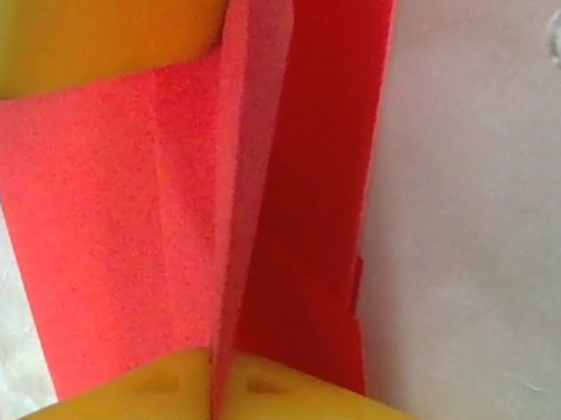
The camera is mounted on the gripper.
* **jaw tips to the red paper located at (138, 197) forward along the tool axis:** 0.029 m
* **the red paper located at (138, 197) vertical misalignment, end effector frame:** 0.012 m up
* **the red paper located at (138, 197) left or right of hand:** left
